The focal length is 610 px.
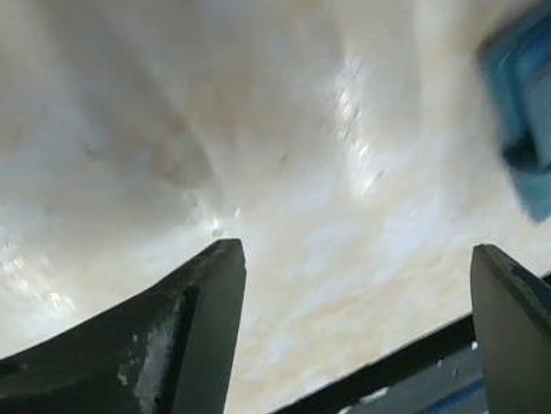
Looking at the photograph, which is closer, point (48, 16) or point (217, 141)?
point (48, 16)

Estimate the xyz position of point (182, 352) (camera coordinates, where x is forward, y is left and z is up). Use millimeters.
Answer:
(101, 14, -23)

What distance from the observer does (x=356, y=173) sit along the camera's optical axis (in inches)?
6.76

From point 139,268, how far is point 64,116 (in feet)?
0.180

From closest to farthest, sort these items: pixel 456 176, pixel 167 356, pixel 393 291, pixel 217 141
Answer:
pixel 167 356
pixel 217 141
pixel 456 176
pixel 393 291

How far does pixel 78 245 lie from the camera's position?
15.3 cm

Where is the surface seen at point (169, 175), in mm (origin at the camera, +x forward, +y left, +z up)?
(146, 24, 8)

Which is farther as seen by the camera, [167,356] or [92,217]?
[92,217]

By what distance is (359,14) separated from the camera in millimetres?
130

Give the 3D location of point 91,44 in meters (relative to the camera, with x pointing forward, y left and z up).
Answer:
(0.115, 0.033, 0.030)

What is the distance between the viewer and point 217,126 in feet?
0.460

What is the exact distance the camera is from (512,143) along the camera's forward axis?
17.1 centimetres

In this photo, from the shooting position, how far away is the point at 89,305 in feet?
0.565

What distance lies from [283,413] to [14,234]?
0.603 ft

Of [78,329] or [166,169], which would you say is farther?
[166,169]

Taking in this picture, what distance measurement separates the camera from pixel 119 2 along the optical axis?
0.111 m

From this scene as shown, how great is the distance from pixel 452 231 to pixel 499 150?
4.0 cm

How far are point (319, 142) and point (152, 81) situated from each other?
4.8 cm

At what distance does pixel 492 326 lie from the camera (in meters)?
0.116

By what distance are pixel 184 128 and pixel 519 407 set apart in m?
0.088

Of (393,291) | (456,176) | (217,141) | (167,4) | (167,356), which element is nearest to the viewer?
(167,356)

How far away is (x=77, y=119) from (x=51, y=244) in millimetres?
37

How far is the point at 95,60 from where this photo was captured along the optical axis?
11.8cm
